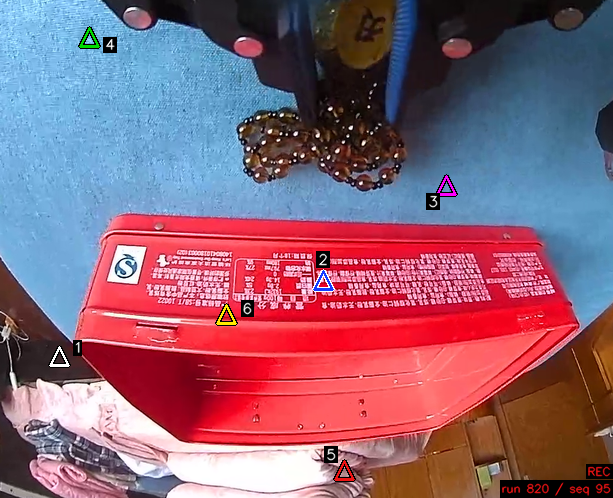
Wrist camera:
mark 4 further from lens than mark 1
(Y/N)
N

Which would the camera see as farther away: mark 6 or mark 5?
Mark 5 is more distant.

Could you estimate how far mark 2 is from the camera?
Looks like 155 millimetres.

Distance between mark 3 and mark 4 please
Just about 164 millimetres.

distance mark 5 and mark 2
It comes to 1230 millimetres.

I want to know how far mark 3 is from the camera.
Somewhere near 163 millimetres.

